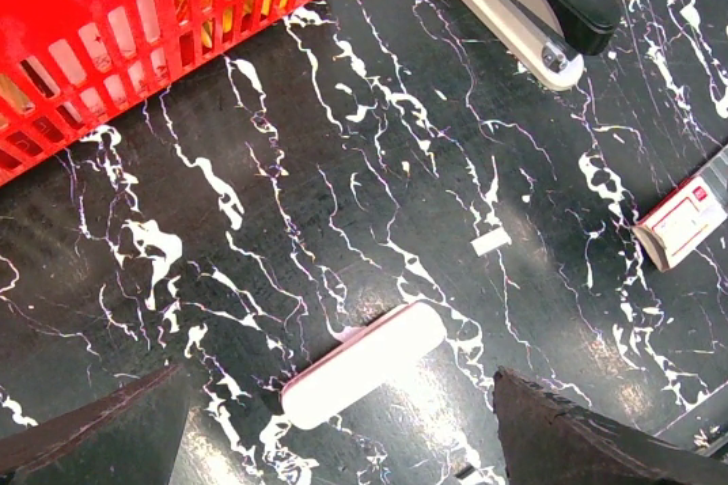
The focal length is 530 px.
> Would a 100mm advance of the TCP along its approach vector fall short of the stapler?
yes
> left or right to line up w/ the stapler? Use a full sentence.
Relative to the gripper, the stapler is on the right.
